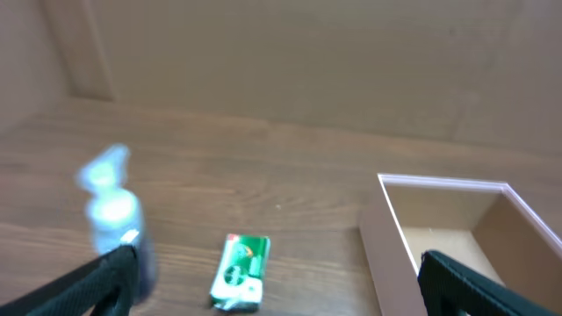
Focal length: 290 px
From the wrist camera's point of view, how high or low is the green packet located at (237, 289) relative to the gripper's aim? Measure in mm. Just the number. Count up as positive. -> -190
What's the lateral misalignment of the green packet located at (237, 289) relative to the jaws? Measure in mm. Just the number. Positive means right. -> -48
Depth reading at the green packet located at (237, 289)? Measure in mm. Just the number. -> 307
